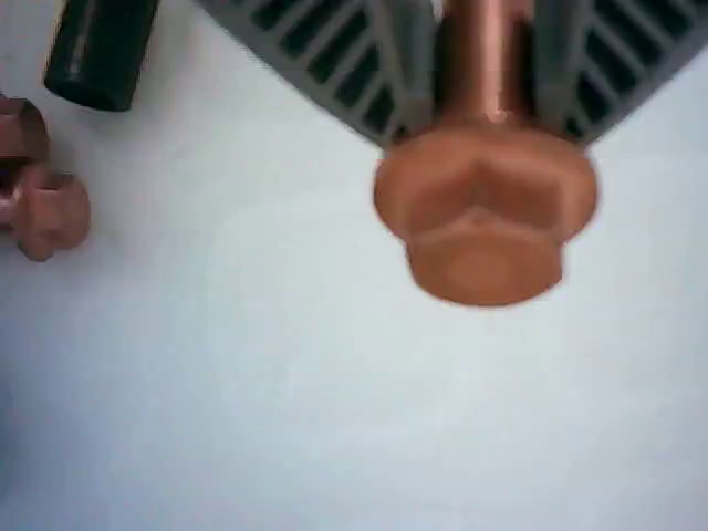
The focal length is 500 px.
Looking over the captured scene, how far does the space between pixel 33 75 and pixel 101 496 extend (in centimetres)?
21.3

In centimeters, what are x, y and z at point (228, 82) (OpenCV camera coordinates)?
(-4.8, -7.5, 21.5)

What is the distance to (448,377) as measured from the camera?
0.25 metres

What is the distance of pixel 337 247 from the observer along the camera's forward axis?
0.23 meters

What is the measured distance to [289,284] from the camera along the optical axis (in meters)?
0.24

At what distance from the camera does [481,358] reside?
243mm

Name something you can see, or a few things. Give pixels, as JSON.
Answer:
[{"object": "copper bolt", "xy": [483, 217]}]

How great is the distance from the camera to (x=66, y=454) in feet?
0.87

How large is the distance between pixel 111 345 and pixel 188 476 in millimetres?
80

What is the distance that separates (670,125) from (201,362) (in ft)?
0.78

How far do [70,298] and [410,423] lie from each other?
178 millimetres

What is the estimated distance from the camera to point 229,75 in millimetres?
214

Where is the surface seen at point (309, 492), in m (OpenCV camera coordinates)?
(-0.017, 0.122, 0.264)

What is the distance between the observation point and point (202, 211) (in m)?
0.23

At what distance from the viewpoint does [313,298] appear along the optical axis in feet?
0.78
